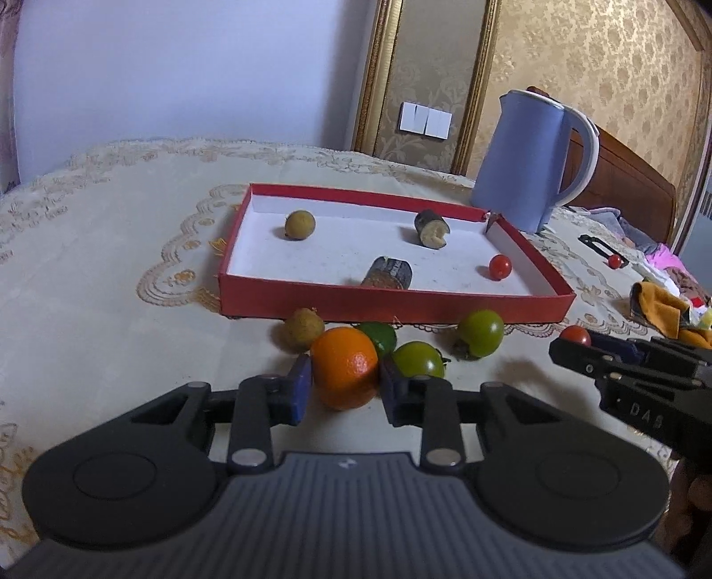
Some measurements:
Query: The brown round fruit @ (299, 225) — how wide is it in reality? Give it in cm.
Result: 3 centimetres, roughly.
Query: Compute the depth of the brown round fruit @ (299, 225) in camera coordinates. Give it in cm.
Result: About 32 centimetres from the camera.
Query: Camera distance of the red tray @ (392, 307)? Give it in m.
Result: I'd say 0.24 metres.
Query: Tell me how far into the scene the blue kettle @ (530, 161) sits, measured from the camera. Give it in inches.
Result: 18 inches from the camera.
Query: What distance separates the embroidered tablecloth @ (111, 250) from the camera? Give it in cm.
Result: Around 26 centimetres.
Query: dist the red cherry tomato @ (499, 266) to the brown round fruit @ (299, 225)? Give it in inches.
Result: The distance is about 8 inches.
